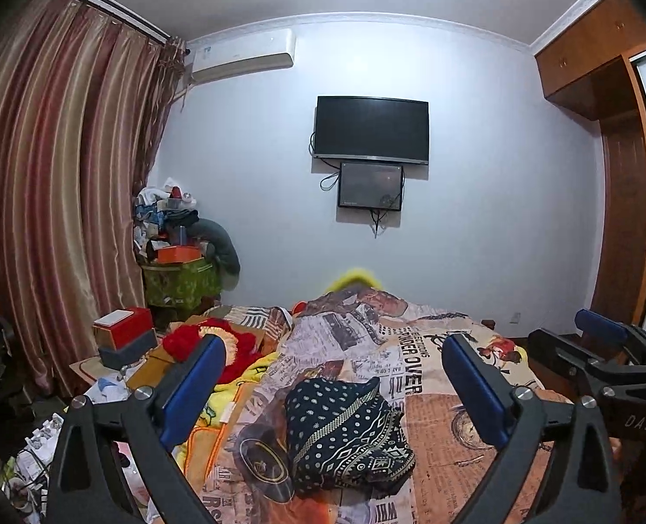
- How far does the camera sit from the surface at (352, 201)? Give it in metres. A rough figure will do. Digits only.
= 1.7
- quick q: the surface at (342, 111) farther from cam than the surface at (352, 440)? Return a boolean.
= True
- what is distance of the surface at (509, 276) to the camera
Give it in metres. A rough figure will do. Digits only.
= 1.7
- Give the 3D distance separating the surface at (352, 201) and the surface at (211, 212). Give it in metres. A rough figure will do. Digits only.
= 1.1
